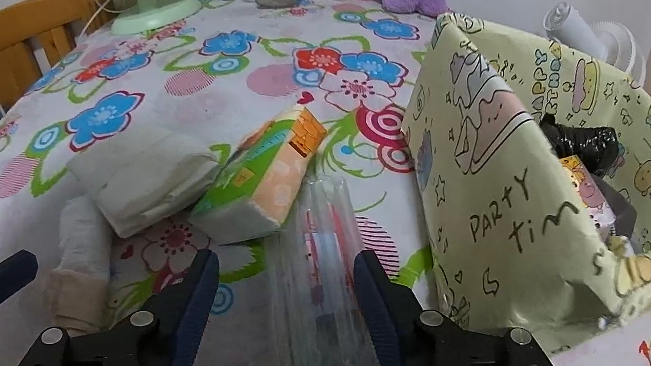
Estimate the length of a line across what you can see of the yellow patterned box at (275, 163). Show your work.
Real size ~ 8.4 cm
Edge pixels: (218, 242), (312, 114)
Size in pixels = sqrt((312 - 218)**2 + (242 - 114)**2) = 159 px
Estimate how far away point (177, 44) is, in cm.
38.1
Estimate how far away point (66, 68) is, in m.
0.38
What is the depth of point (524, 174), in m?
0.07
